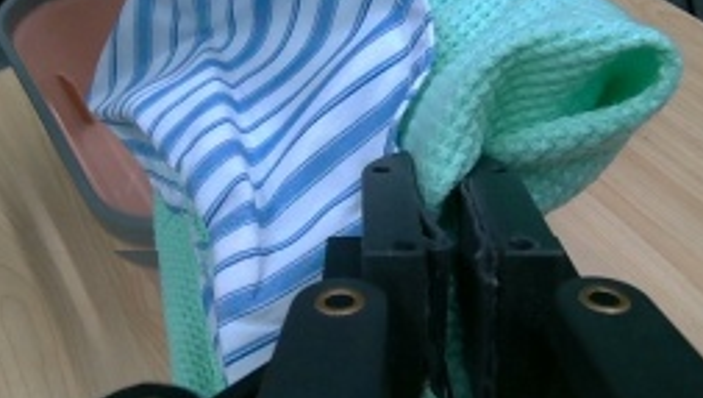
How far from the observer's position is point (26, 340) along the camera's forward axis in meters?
0.301

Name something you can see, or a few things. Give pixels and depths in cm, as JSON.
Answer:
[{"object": "green cloth", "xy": [546, 62], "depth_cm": 9.4}, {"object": "striped cloth", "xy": [270, 79], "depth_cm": 14.0}]

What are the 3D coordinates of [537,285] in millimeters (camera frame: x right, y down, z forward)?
(23, 11, 74)

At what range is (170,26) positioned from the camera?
15.6 cm

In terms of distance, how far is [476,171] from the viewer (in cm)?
9.7

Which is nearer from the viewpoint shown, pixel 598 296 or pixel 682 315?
pixel 598 296

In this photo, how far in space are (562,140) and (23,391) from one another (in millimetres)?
278

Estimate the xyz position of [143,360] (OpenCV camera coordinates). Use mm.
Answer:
(-96, 75, 291)

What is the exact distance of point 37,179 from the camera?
14.20 inches

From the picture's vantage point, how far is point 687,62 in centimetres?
40.9

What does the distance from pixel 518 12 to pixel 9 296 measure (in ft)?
0.989

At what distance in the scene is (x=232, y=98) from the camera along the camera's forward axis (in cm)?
14.5

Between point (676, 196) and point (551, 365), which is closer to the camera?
point (551, 365)

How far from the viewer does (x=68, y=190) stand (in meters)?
0.354

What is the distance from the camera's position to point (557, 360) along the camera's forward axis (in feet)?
0.237

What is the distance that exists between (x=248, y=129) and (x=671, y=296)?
250mm

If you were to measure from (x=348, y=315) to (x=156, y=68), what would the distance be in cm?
11.8

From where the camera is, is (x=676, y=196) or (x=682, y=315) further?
(x=676, y=196)
